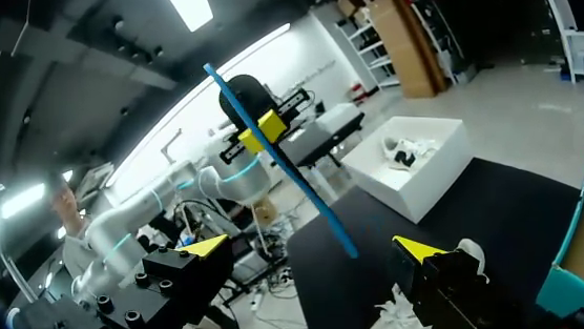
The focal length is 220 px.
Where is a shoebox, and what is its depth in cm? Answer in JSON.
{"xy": [410, 192], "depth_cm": 51.7}
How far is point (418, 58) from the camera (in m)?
2.756
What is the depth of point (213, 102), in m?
4.284
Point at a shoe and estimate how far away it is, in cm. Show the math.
Position in the image: (405, 155)
Edge pixels: (407, 169), (409, 139)
Size in the image = √((409 − 407)² + (169 − 139)²) = 30 px
Actual size ≈ 10.5 cm
Distance from the camera = focal length × actual size / size in the image = 220 × 10.5 / 30 = 77.0 cm
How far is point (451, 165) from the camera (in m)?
0.548
